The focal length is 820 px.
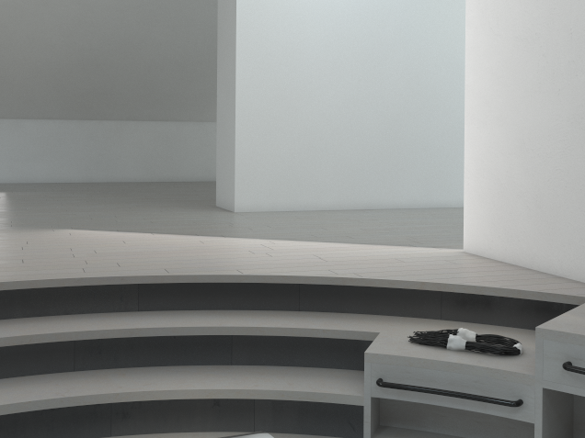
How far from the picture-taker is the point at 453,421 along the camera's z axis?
3364mm

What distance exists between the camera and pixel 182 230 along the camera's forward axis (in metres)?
5.92

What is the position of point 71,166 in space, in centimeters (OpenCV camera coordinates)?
(-320, -76, 1177)

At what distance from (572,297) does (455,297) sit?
0.52 m

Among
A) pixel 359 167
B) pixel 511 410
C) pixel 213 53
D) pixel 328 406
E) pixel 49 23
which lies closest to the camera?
pixel 511 410

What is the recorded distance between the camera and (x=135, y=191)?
1002 cm

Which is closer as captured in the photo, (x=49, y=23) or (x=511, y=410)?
(x=511, y=410)

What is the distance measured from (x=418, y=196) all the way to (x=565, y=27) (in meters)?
4.08

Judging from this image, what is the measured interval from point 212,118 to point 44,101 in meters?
2.47

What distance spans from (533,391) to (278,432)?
103 centimetres

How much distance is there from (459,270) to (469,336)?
2.71ft

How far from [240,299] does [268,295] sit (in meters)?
0.14

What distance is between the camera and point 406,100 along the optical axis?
7.80m

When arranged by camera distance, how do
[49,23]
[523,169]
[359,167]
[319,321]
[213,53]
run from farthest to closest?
[213,53], [49,23], [359,167], [523,169], [319,321]

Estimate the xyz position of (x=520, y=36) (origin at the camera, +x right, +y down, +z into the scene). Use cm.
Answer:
(121, -97, 428)

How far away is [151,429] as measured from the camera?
11.0ft

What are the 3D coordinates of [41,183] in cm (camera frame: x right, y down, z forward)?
(-356, -51, 1160)

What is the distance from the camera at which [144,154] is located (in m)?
12.1

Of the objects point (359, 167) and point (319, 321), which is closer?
point (319, 321)

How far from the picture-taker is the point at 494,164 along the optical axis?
4563 mm

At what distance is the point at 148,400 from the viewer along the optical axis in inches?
132

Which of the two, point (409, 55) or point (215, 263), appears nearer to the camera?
point (215, 263)

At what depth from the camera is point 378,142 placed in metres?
7.74
